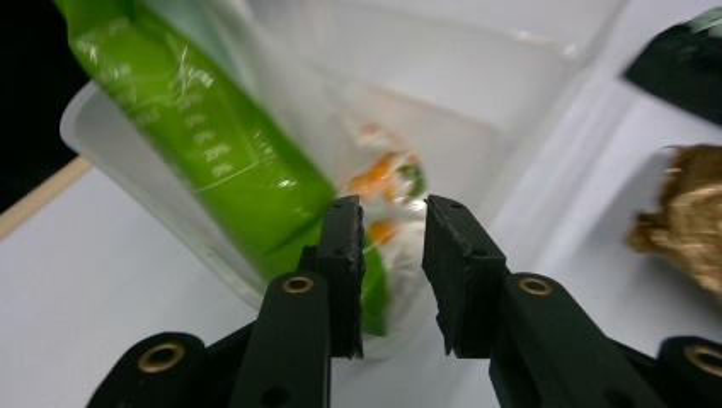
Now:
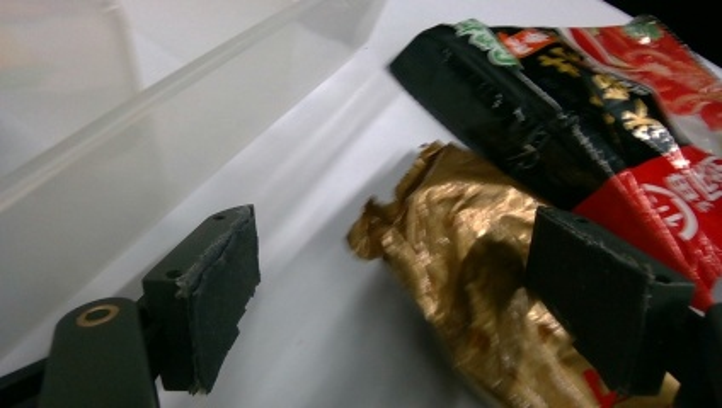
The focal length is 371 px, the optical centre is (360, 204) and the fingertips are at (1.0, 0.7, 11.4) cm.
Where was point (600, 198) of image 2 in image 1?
out of view
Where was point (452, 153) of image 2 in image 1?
[708, 155]
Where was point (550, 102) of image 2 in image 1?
out of view
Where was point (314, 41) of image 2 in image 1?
[573, 74]
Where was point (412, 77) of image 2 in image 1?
[651, 78]
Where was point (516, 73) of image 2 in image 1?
out of view
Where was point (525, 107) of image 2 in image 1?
out of view
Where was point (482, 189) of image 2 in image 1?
out of view
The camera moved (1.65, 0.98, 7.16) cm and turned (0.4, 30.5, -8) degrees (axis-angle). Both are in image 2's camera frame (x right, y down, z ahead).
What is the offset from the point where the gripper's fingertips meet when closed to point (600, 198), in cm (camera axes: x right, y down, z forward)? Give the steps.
Match in image 1: out of view, so can't triangulate
Depth by eye ≈ 13.3 cm
Right of the camera = (x - centre x) · depth / focal length = (600 - 360) · 13.3 / 371 = 8.6 cm
Down from the camera = (y - centre y) · depth / focal length = (198 - 204) · 13.3 / 371 = -0.2 cm
Offset = (right, down, depth) - fingertips = (8.6, -0.2, 13.3) - (1.0, 0.7, 11.4) = (7.6, -0.9, 1.9) cm
Between the fingers? no
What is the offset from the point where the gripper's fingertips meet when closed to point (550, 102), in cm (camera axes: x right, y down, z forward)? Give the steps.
Match in image 1: out of view, so can't triangulate
Depth by eye ≈ 14.7 cm
Right of the camera = (x - centre x) · depth / focal length = (550 - 360) · 14.7 / 371 = 7.5 cm
Down from the camera = (y - centre y) · depth / focal length = (102 - 204) · 14.7 / 371 = -4.0 cm
Offset = (right, down, depth) - fingertips = (7.5, -4.0, 14.7) - (1.0, 0.7, 11.4) = (6.5, -4.7, 3.3) cm
Between the fingers? no
